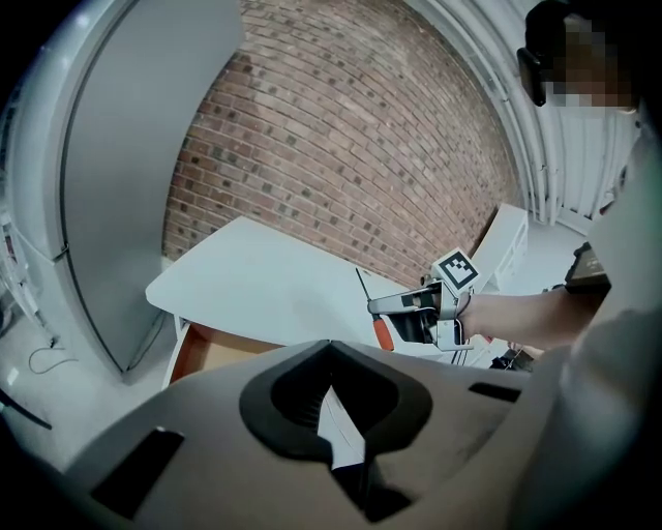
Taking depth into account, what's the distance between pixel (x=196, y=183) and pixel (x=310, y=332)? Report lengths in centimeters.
83 cm
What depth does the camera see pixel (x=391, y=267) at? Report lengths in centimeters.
108 cm
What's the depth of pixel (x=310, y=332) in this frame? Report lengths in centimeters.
31 cm
